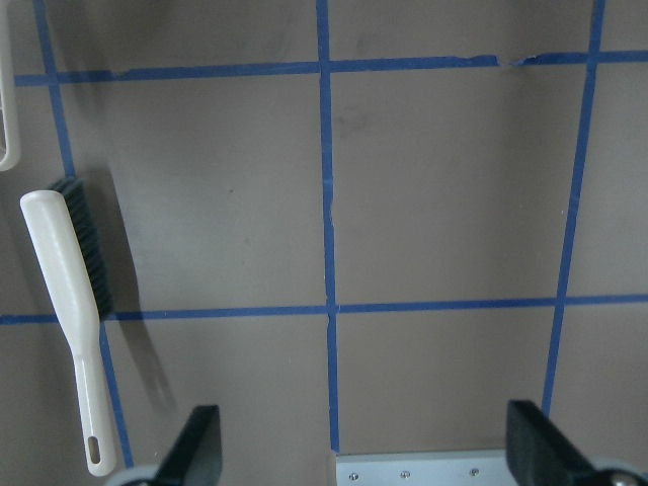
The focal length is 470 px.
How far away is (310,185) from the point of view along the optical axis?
450 millimetres

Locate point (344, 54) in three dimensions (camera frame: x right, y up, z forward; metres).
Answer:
(0.017, 0.167, 0.413)

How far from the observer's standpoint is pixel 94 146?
43.9 cm

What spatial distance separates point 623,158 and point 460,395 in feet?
0.963

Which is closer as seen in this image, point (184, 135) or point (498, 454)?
point (184, 135)

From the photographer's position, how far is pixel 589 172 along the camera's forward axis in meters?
0.445

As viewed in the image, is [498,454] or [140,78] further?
[498,454]

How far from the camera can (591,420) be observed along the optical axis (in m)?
0.535

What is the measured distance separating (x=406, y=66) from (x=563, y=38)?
138 millimetres

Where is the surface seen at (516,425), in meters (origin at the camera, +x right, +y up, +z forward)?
(0.056, -0.053, 0.137)

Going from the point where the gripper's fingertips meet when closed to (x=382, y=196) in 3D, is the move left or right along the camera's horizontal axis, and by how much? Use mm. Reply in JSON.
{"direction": "right", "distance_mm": 43}

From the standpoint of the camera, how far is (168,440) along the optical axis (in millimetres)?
545

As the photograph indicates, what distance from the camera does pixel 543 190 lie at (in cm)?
45.1

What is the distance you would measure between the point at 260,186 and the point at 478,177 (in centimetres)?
20.8

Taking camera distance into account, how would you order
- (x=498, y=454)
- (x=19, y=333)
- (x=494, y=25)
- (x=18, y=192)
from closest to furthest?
1. (x=494, y=25)
2. (x=18, y=192)
3. (x=19, y=333)
4. (x=498, y=454)

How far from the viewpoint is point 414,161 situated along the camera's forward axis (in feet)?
1.451

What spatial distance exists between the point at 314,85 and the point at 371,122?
61 millimetres

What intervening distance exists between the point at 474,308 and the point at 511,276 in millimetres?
50

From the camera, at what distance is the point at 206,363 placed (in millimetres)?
512

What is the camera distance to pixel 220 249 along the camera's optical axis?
471 millimetres

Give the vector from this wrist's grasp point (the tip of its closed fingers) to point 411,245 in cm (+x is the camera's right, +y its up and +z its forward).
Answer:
(7.4, 5.7, 30.8)

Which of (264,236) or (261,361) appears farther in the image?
(261,361)

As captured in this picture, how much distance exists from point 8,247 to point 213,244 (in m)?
0.207

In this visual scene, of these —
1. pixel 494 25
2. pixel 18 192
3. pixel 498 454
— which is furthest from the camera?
pixel 498 454

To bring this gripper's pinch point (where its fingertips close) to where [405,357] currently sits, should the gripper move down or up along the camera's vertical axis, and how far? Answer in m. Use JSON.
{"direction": "down", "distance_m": 0.065}

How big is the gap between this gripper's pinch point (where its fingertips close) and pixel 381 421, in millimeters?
406

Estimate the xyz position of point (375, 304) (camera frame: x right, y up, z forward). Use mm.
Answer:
(52, -62, 490)
